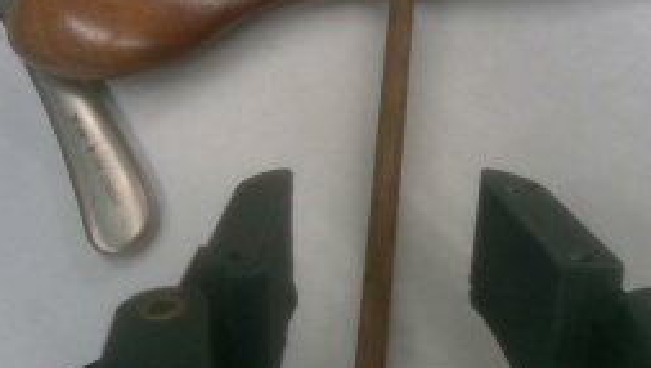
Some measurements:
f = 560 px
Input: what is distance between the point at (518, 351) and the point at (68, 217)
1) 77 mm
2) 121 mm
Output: 2
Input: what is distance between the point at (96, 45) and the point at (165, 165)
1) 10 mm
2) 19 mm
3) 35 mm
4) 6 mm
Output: 3
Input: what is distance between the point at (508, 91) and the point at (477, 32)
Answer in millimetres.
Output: 18 mm
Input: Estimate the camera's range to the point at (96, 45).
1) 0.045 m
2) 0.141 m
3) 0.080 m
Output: 2
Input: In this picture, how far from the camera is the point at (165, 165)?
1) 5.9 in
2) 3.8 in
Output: 1
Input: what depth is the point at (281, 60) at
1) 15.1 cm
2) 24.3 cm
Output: 1
